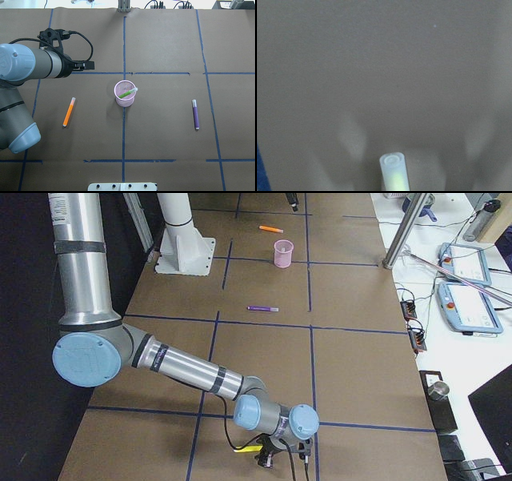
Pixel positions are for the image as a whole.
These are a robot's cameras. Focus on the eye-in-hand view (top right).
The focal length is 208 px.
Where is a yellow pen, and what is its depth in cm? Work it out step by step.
Position in the image: (395, 189)
Edges: (385, 187), (409, 183)
Size in the image = √((409 - 385)² + (187 - 183)²) = 24 px
Physical size ≈ 1.6 cm
Depth = focal length × physical size / size in the image = 208 × 1.6 / 24 = 13.9 cm
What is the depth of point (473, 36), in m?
0.114
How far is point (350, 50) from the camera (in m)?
0.115
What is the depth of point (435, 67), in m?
0.119
